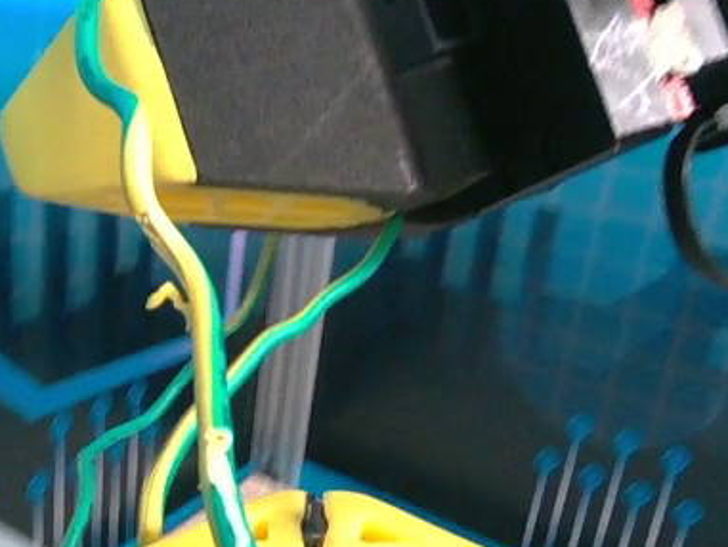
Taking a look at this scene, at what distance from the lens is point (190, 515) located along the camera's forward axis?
636 mm

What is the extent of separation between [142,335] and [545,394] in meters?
0.331

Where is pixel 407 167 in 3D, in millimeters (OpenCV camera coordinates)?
(6, -16, 111)

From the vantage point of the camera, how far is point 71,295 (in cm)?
48.0

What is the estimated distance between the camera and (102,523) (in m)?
0.564

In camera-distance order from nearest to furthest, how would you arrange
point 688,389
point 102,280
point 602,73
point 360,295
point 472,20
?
point 602,73, point 472,20, point 102,280, point 688,389, point 360,295

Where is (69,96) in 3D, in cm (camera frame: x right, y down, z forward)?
(-4.6, -2.8, 11.2)

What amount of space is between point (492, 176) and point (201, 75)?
1.98 inches

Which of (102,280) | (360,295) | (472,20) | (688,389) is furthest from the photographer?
(360,295)

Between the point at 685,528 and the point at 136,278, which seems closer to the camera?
the point at 136,278

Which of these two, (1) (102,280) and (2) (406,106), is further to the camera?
(1) (102,280)

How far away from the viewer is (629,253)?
579 millimetres

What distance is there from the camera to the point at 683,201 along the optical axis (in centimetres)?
15.1

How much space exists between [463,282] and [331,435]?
0.214 m

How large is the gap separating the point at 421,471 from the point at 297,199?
619 mm

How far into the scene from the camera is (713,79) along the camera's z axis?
134 mm

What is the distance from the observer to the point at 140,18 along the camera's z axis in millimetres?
106

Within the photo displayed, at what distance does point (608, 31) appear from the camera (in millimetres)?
96

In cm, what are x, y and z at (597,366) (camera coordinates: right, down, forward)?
(18.3, 7.3, 60.6)

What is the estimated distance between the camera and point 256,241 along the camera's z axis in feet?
2.141

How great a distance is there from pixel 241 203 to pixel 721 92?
0.090m

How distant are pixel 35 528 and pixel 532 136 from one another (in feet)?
1.657

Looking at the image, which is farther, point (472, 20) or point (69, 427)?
point (69, 427)
